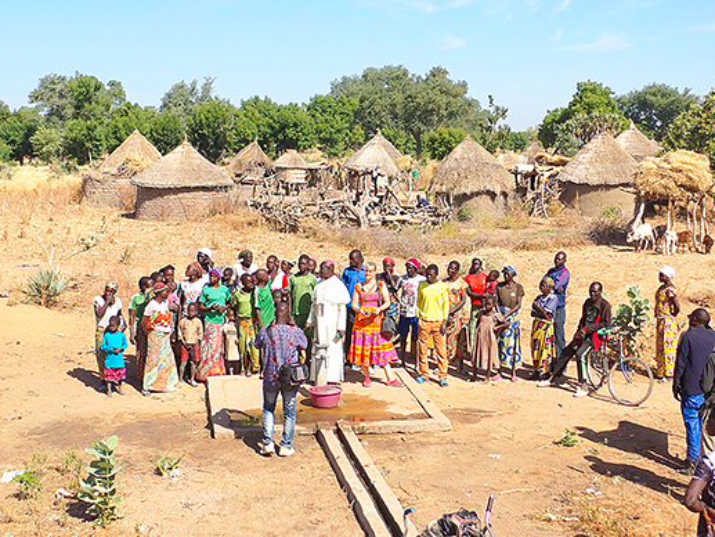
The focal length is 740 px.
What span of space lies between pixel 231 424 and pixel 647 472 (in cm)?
385

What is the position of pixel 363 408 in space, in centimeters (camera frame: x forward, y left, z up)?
(767, -6, -145)

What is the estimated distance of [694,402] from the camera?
5.90 m

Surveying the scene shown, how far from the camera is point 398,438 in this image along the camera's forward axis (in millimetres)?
7083

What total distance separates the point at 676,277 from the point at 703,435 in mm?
9775

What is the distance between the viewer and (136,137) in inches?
1269

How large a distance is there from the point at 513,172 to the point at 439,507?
24.6 meters

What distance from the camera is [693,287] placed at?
13827 millimetres

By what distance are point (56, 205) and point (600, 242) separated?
59.5ft

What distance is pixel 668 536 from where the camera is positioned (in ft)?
16.6

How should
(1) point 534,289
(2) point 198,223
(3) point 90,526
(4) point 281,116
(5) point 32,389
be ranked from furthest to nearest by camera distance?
(4) point 281,116, (2) point 198,223, (1) point 534,289, (5) point 32,389, (3) point 90,526

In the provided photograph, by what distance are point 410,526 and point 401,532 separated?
2.7 inches

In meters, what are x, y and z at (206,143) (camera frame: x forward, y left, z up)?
(44.41, 8.92, 7.42)

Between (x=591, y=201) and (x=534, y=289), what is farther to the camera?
(x=591, y=201)

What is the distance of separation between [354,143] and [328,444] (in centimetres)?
4737

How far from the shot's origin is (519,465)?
252 inches

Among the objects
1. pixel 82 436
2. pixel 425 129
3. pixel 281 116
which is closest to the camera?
pixel 82 436

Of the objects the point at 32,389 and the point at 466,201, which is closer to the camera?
the point at 32,389

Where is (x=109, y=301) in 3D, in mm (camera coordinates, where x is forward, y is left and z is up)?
(8201, 2688, -353)

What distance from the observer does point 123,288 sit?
13957 millimetres

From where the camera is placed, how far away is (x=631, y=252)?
1789 centimetres

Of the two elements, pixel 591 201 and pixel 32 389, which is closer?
pixel 32 389

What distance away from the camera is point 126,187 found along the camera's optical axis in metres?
27.0
